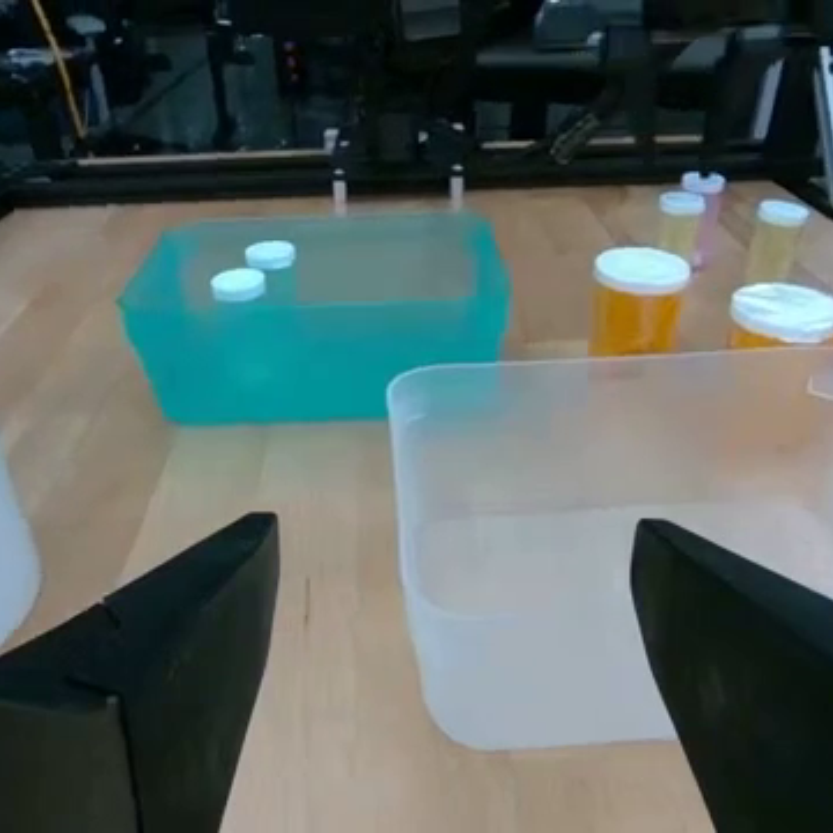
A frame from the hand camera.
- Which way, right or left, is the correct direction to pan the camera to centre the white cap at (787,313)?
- right
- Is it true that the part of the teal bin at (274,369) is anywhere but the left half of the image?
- no
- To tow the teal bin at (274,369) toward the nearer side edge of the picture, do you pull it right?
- no
